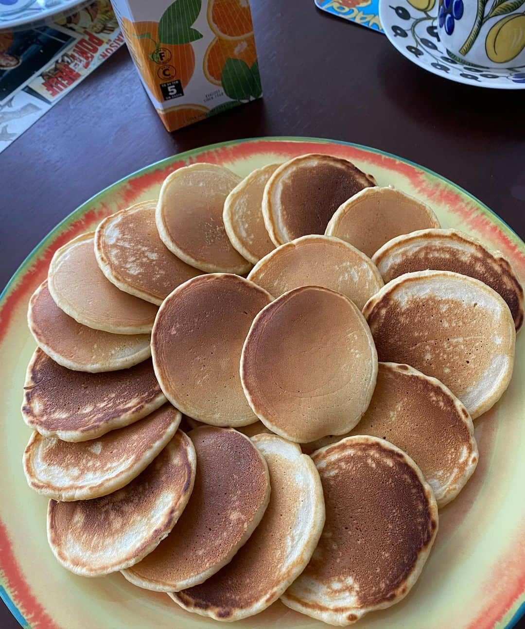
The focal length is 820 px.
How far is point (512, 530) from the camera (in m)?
0.419
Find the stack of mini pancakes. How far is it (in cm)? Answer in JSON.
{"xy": [263, 389], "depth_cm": 43.4}
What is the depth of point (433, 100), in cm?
60.1
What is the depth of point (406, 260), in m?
0.473
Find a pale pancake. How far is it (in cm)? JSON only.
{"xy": [268, 540], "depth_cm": 41.1}
